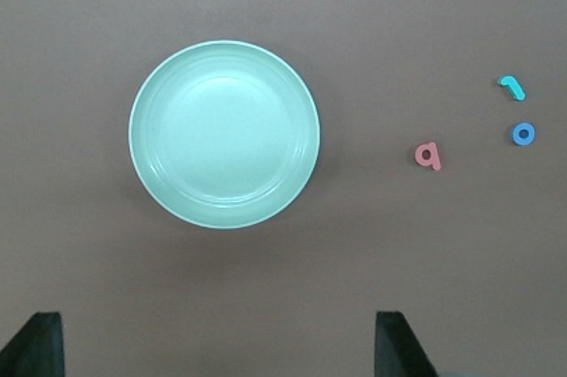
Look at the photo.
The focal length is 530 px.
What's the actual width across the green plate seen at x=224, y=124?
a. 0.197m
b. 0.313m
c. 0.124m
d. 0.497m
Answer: a
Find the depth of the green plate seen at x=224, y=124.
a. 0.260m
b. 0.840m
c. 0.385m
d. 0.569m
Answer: d
